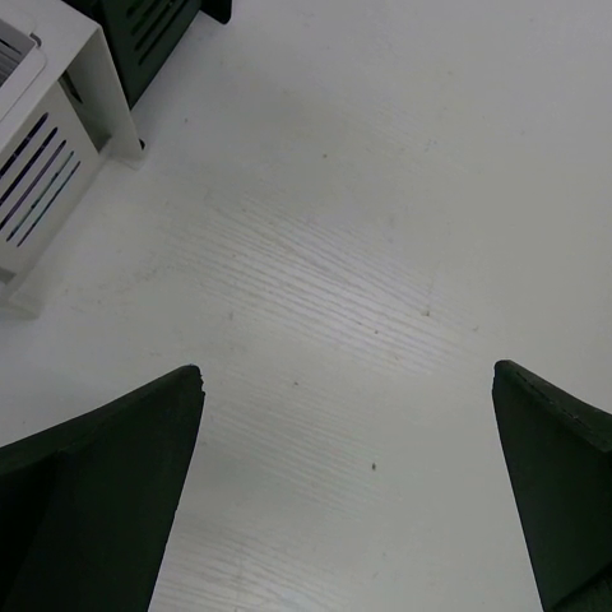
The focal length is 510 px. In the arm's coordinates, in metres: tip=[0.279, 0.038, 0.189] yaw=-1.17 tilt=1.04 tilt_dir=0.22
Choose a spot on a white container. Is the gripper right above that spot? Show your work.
White container: at (54, 114)
Spot straight below the gripper: (276, 379)
Offset right in the image: about -0.102 m
Offset up in the image: about 0.105 m
Image right, in the arm's axes = (cos(yaw), sin(yaw)) = (cos(-1.17), sin(-1.17)) = (0.390, -0.921)
Image up, in the arm's axes = (-sin(yaw), cos(yaw)) = (0.921, 0.390)
Move = offset right * image right + offset up * image up = -0.102 * (0.390, -0.921) + 0.105 * (0.921, 0.390) = (0.057, 0.135) m
Goal = tip + move = (0.279, 0.038) + (0.057, 0.135) = (0.336, 0.173) m
Length of the move = sqrt(0.057^2 + 0.135^2) = 0.147 m
Lined up (within 0.02 m)? 0.147 >= 0.02, so no
